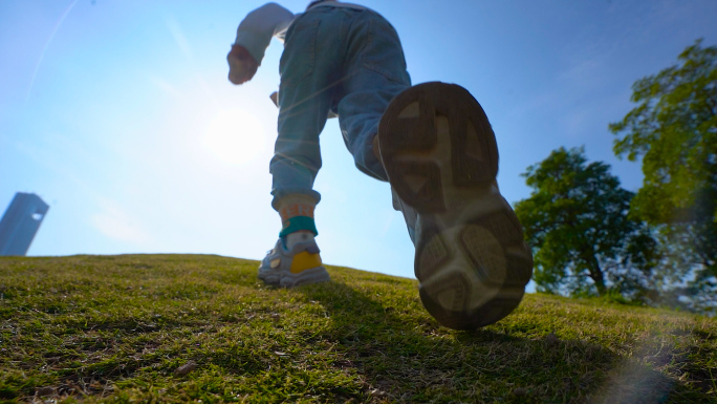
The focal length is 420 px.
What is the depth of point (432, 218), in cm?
63.3
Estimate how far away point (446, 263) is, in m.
0.602
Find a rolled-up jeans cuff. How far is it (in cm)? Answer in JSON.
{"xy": [291, 192], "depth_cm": 105.4}
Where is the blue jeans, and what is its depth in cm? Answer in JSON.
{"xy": [337, 86], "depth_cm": 108.0}
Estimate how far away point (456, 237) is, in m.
0.605
